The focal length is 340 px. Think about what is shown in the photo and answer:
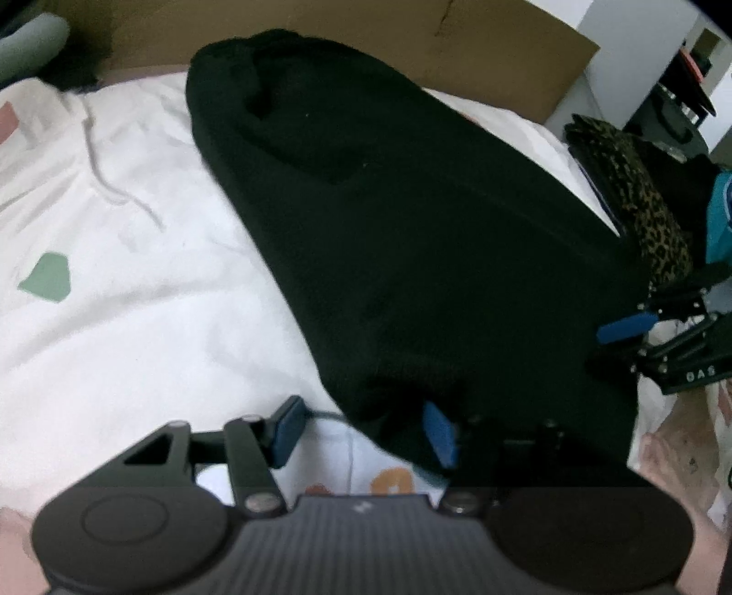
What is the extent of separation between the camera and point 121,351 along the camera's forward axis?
0.510ft

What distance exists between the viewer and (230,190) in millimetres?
211

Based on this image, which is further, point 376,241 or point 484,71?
point 484,71

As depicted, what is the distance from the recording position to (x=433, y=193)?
0.250 m

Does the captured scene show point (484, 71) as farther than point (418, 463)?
Yes

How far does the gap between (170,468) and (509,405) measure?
6.54 inches

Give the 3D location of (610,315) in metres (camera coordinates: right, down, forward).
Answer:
(0.229, -0.002, 0.249)

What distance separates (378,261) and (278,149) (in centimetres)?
12.4

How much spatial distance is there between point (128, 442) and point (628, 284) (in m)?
0.440

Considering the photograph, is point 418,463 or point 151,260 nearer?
point 418,463

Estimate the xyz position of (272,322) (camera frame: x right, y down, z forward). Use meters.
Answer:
(-0.053, 0.003, 0.191)

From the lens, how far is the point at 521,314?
0.208m

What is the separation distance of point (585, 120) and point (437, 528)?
2.119ft

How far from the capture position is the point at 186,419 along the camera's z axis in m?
0.151

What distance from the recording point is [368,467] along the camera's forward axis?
15.6cm

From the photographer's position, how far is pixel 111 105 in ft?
0.820

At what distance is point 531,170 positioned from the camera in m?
0.323
